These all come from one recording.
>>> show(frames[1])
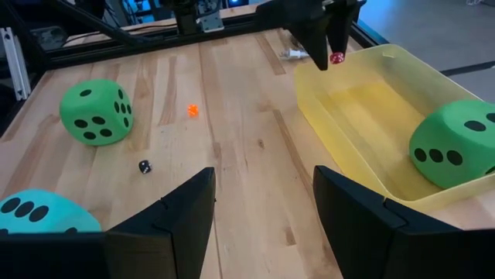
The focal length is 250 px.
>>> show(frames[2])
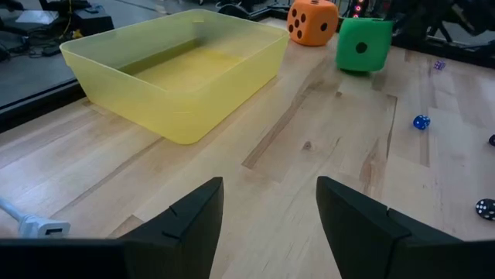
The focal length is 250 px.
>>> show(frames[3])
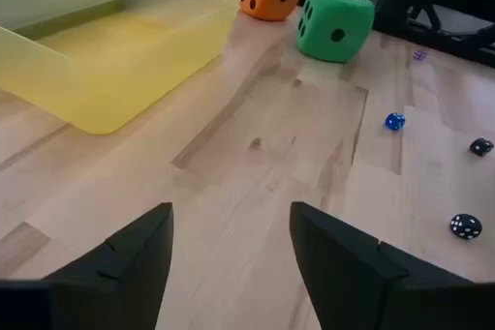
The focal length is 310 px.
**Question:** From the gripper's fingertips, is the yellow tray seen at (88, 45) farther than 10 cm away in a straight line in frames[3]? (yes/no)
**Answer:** yes

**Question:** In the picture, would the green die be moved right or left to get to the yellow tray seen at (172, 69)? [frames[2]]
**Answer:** left

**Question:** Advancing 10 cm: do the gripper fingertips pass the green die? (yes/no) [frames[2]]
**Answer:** no

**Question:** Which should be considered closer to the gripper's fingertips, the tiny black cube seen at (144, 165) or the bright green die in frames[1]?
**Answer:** tiny black cube

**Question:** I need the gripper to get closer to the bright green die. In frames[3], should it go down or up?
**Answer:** up

